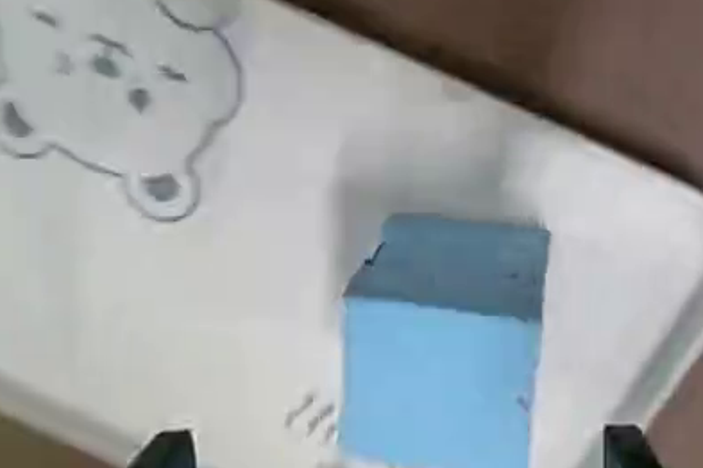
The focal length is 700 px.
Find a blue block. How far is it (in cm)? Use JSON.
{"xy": [437, 379], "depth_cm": 21.0}
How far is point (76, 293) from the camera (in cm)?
30.8
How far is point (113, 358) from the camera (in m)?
0.317
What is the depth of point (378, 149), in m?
0.257
